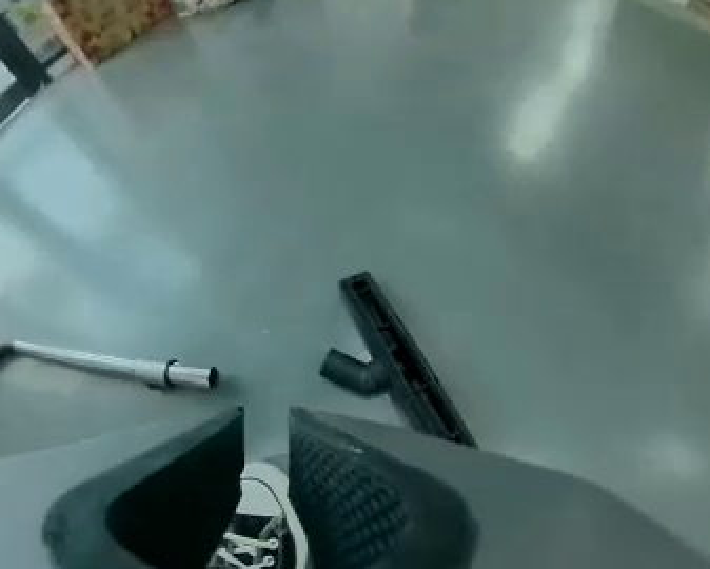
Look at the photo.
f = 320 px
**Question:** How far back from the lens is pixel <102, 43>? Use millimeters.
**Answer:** ~998mm

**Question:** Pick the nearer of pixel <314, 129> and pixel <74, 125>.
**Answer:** pixel <314, 129>

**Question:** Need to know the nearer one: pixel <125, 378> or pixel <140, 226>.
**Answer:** pixel <125, 378>

